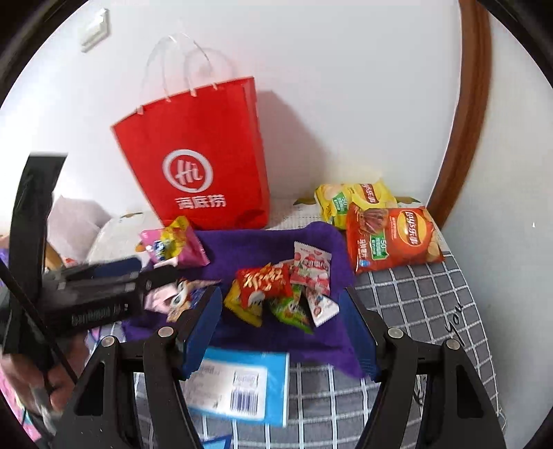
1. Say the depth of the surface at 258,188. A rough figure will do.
About 0.34m.
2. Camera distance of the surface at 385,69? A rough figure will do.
It's about 0.28m away.
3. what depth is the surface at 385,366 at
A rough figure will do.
0.06m.
